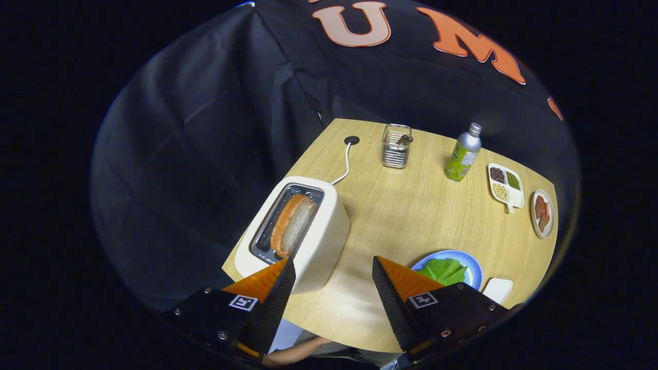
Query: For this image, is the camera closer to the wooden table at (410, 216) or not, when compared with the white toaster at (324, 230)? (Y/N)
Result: N
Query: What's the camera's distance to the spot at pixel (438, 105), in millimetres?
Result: around 475mm
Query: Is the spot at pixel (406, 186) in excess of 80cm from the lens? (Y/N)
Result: N
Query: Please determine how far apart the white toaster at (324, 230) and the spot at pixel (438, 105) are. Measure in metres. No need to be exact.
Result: around 0.66m
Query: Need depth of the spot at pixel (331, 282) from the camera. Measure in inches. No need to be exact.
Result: around 13in
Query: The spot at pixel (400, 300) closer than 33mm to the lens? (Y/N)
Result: N
